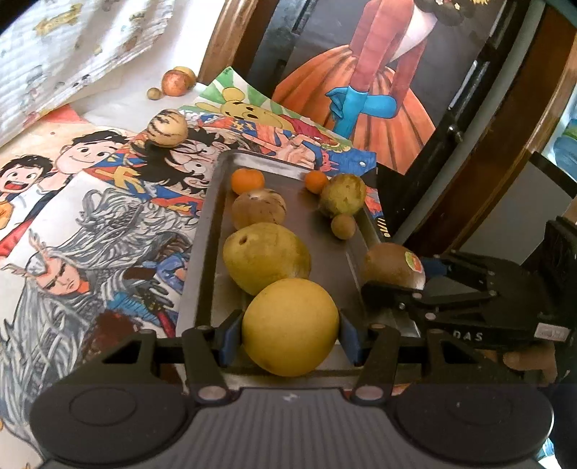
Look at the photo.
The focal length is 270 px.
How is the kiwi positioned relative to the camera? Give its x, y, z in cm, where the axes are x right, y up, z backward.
(8.1, -1.4, -20.0)
